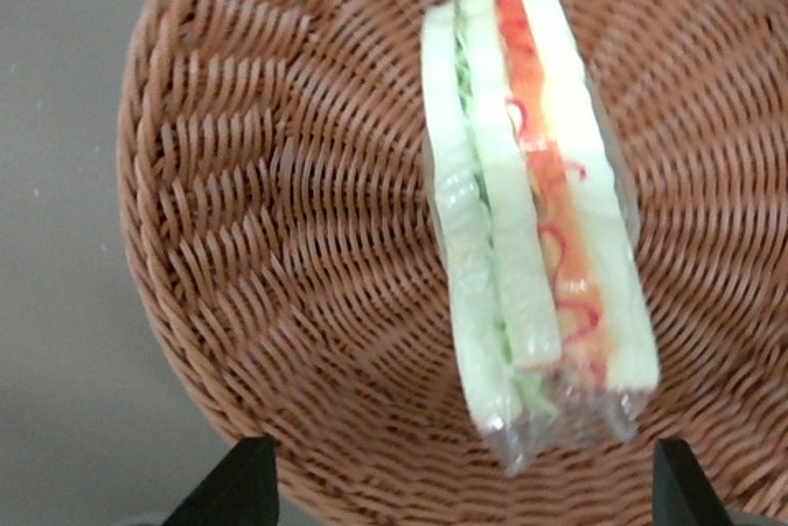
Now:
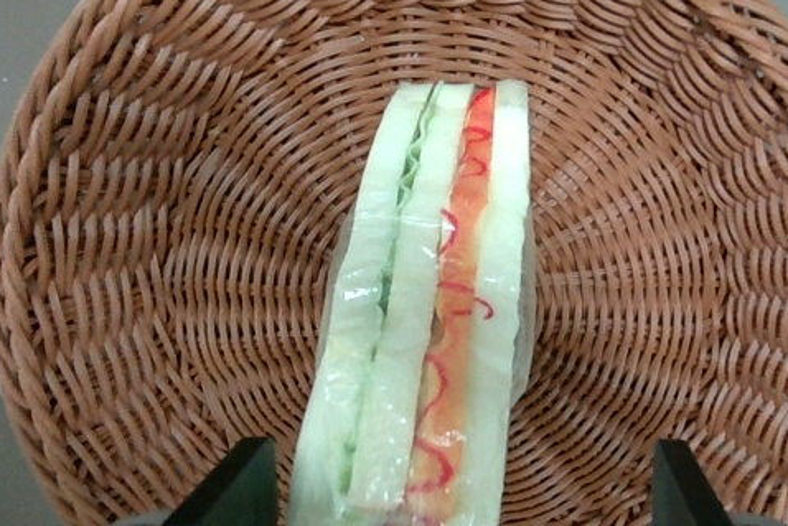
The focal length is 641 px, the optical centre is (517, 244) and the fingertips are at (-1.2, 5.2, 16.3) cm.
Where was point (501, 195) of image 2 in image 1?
[556, 68]
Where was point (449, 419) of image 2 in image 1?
[579, 270]
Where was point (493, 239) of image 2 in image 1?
[562, 107]
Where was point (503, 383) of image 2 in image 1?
[617, 227]
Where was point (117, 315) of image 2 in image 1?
[261, 314]
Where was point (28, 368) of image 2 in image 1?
[209, 375]
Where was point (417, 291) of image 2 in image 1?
[509, 176]
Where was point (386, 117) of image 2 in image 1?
[425, 42]
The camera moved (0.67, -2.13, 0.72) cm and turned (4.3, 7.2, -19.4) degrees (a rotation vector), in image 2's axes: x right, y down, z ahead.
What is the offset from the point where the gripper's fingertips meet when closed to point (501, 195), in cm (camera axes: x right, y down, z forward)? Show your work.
In image 1: (556, 68)
Lens distortion: small
Without the rotation = (556, 68) rotated by (-4.3, -7.2, 19.4) degrees = (524, 128)
Disparity in y = 128 - 195 = -67 px
Pixels from centre = 128 - 244 = -116 px
Depth = (focal length * move down - pixels from centre * move ahead) / disparity = (641 * (-2.13) - (-116) * 0.72) / (-67) = (-1365.33 - (-83.52)) / (-67) = -1281.81 / (-67) = 19.1 cm
Right of the camera = (x - centre x) * depth / focal length = (501 - 517) * 19.1 / 641 = -0.5 cm
Down from the camera = (y - centre y) * depth / focal length = (195 - 244) * 19.1 / 641 = -1.5 cm
From the fingertips = (right, down, depth) - fingertips = (-0.5, -1.5, 19.1) - (-1.2, 5.2, 16.3) = (0.7, -6.7, 2.8) cm
Between the fingers? no
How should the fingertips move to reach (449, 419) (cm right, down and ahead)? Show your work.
In image 1: (579, 270)
Lens distortion: small
Without the rotation = (579, 270) rotated by (-4.3, -7.2, 19.4) degrees = (480, 323)
Disparity in y = 323 - 419 = -96 px
Pixels from centre = 323 - 244 = 79 px
Depth = (focal length * move down - pixels from centre * move ahead) / disparity = (641 * (-2.13) - 79 * 0.72) / (-96) = (-1365.33 - 56.88) / (-96) = -1422.21 / (-96) = 14.8 cm
Right of the camera = (x - centre x) * depth / focal length = (449 - 517) * 14.8 / 641 = -1.6 cm
Down from the camera = (y - centre y) * depth / focal length = (419 - 244) * 14.8 / 641 = 4.0 cm
From the fingertips = (right, down, depth) - fingertips = (-1.6, 4.0, 14.8) - (-1.2, 5.2, 16.3) = (-0.4, -1.2, -1.5) cm
Between the fingers? maybe
